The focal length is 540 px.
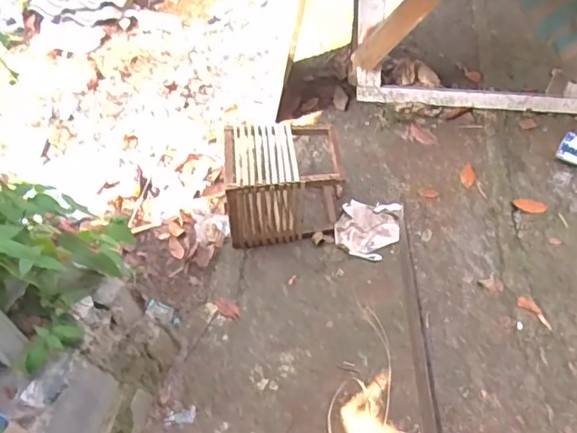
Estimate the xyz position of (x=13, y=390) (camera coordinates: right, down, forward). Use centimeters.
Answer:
(-58.0, 36.8, 117.2)

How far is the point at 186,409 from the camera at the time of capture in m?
1.484

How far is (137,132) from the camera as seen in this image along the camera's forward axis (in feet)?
7.096

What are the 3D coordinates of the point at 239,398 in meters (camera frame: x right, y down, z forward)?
(-0.135, 0.506, 1.496)

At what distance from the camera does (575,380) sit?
1.425m

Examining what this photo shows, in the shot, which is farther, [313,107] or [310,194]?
[313,107]

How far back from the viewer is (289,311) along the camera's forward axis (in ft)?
5.480

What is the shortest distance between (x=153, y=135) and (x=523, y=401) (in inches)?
63.42

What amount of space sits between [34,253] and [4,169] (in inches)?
43.25

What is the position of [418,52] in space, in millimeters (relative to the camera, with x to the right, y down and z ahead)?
(622, -785, 2526)

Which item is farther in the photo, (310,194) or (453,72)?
(453,72)

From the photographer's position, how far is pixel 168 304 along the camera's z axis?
67.06 inches

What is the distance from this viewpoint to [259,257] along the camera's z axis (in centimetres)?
180.9

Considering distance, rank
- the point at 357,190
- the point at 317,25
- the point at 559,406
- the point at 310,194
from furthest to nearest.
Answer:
1. the point at 317,25
2. the point at 357,190
3. the point at 310,194
4. the point at 559,406

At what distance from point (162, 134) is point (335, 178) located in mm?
842

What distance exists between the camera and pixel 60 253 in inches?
54.93

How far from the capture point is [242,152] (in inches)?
66.86

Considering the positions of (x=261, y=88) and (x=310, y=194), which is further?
(x=261, y=88)

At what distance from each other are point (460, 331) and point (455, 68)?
1392mm

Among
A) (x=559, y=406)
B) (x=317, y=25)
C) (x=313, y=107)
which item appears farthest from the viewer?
(x=317, y=25)

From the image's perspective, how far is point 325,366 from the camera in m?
1.528

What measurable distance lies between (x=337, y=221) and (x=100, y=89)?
1272 millimetres

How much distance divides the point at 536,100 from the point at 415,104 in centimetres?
48.6
